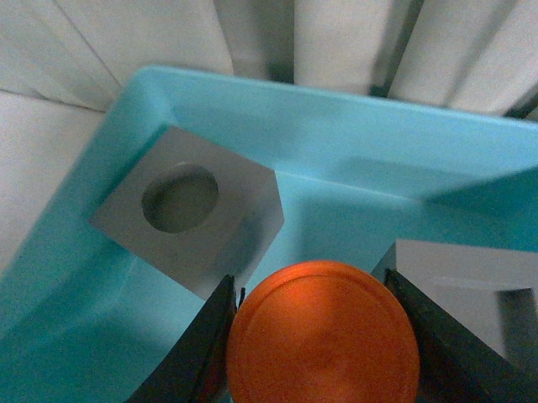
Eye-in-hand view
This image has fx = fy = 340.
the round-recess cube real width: 0.112m
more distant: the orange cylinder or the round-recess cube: the round-recess cube
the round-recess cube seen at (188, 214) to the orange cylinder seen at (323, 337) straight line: 0.148m
